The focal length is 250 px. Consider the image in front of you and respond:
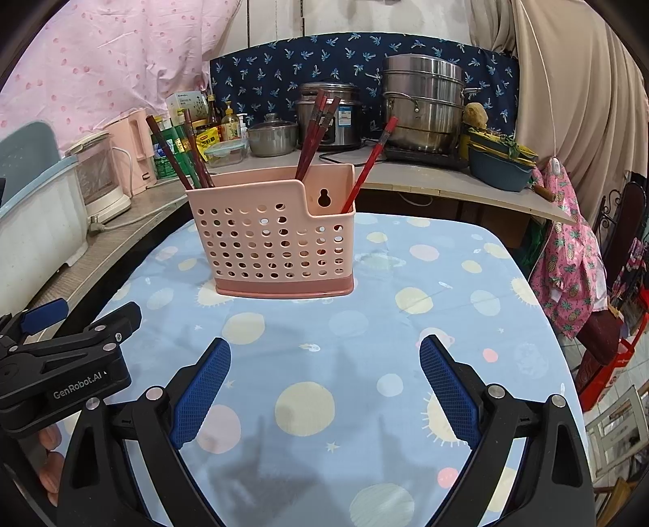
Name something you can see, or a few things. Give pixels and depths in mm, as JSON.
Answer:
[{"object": "pink basket", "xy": [276, 239], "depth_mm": 261}]

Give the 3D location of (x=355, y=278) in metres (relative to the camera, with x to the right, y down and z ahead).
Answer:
(0.038, 0.008, 0.332)

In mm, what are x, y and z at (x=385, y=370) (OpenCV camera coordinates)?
(56, 93, 223)

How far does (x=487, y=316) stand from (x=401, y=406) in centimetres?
16.3

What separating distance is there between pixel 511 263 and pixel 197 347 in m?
0.482

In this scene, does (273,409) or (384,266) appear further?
(384,266)

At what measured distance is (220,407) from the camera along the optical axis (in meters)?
0.194

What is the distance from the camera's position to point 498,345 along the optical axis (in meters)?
0.226

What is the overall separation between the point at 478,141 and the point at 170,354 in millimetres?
848

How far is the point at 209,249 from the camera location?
0.916 feet

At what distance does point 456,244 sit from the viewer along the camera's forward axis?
0.391m

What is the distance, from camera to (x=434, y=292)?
0.303m

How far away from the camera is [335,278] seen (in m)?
0.298

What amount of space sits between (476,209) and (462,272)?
45.1cm

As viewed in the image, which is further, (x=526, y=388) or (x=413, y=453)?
(x=526, y=388)

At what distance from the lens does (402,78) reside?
0.548 m

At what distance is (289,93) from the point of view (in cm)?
92.5

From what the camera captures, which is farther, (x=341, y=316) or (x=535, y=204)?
(x=535, y=204)
